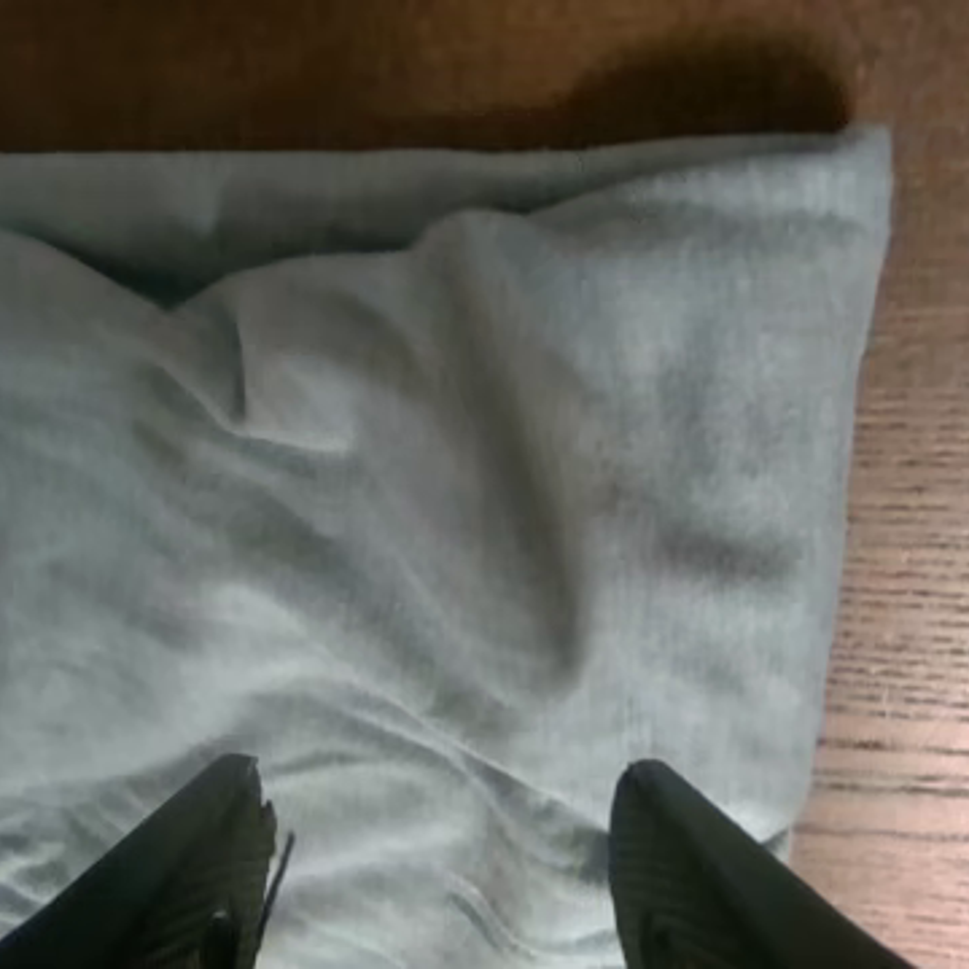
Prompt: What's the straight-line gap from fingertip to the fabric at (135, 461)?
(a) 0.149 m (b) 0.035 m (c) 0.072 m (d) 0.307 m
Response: (c) 0.072 m

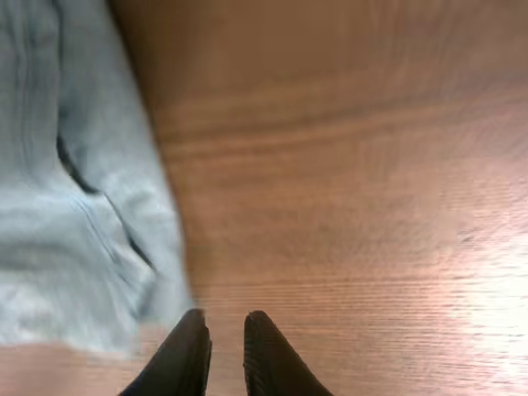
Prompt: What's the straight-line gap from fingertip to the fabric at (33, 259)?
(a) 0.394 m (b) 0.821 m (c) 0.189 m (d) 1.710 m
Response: (c) 0.189 m

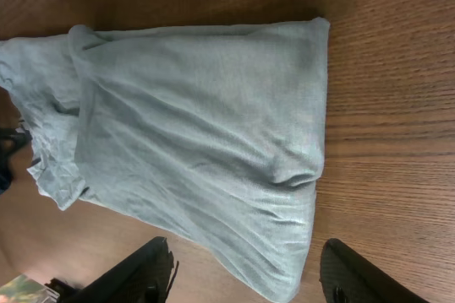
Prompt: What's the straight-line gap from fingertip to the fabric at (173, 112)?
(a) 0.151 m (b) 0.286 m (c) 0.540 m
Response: (a) 0.151 m

